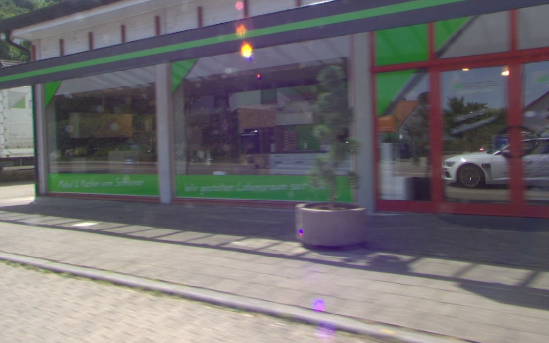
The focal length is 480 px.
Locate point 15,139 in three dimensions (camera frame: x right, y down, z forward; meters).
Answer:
(-9.63, -1.14, 17.93)

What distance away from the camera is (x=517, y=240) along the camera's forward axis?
5546mm

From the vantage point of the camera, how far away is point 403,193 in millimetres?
7807

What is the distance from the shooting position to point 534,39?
21.4 feet

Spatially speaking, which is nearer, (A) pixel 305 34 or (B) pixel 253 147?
(A) pixel 305 34

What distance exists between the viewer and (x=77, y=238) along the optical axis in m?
6.65

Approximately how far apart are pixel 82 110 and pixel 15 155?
6.49m

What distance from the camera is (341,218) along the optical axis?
5.56 metres

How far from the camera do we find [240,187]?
9380 millimetres

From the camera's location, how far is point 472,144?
1312 centimetres

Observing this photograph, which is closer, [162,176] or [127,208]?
[127,208]

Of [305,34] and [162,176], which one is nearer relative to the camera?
[305,34]

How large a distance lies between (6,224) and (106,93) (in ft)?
18.5

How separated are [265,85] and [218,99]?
2219 mm

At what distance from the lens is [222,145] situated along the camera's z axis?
13.9 meters

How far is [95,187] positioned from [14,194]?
2995 mm

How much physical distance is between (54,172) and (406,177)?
9.37 m

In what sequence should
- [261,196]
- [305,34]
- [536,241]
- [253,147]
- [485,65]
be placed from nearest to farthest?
[536,241], [305,34], [485,65], [261,196], [253,147]

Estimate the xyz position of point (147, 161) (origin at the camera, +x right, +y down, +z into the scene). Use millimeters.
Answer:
(-3084, -228, 11727)

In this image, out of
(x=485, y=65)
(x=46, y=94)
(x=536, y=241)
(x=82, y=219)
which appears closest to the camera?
(x=536, y=241)

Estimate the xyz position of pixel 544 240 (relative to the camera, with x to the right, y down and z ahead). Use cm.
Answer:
(303, 74, 545)

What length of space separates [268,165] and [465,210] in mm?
5157

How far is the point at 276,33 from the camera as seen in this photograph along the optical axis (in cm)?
626
